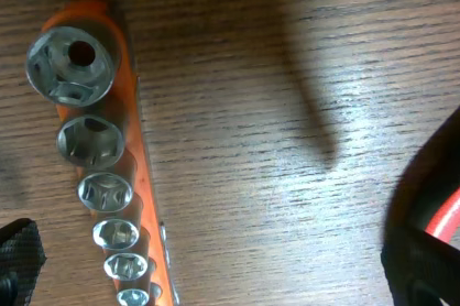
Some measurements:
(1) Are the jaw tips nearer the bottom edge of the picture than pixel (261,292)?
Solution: no
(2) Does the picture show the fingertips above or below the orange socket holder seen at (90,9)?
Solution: below
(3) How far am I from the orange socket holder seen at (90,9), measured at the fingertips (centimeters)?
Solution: 6 centimetres
